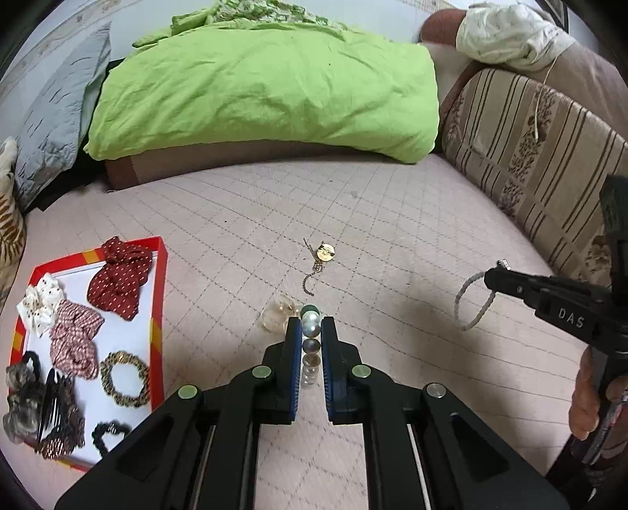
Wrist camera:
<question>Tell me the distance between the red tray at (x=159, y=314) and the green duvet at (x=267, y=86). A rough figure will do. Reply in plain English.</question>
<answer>Straight line: 353 millimetres.</answer>
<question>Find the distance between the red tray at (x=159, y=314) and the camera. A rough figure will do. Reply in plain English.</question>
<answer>It's 208 millimetres away.</answer>
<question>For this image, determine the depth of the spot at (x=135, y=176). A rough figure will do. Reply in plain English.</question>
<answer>The depth is 391 millimetres.</answer>
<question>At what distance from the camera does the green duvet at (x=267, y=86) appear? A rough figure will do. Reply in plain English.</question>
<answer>Roughly 301 millimetres.</answer>
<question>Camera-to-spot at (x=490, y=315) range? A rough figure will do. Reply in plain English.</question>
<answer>242 millimetres from the camera.</answer>
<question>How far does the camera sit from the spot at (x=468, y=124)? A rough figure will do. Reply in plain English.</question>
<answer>The spot at (x=468, y=124) sits about 442 millimetres away.</answer>
